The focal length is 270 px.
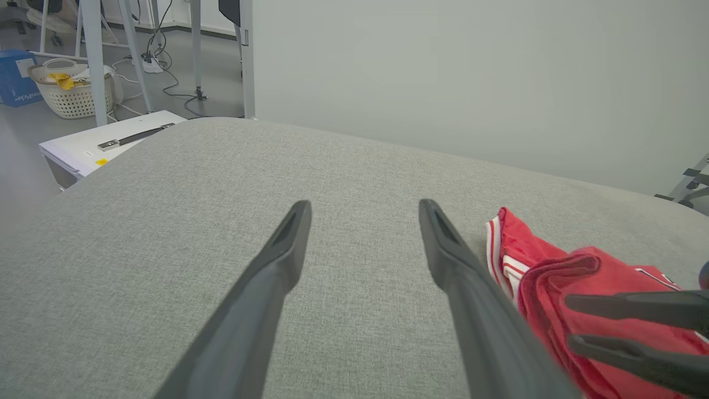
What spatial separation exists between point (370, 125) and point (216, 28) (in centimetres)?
227.7

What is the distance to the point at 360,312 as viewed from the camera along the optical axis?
0.641ft

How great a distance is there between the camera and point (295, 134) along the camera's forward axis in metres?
0.412

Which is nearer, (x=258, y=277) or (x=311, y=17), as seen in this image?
(x=258, y=277)

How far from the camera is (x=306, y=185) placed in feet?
0.987

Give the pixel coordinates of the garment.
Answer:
(554,265)

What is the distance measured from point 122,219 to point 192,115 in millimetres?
1023

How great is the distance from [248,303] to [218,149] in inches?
12.40

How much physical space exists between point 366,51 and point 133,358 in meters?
0.598

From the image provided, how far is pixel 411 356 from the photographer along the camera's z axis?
0.179 m

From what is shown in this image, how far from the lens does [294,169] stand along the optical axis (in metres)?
0.324

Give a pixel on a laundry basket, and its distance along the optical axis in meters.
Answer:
(71, 94), 0.843 meters

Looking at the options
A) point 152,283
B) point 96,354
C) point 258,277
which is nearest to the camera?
point 258,277

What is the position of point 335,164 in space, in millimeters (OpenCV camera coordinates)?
(-23, -35, 346)

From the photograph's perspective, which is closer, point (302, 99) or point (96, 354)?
point (96, 354)

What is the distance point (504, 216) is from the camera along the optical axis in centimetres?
25.1

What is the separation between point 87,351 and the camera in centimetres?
14.7

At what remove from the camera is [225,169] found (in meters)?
0.304

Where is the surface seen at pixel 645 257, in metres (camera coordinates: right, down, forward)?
(0.342, 0.077, 0.298)
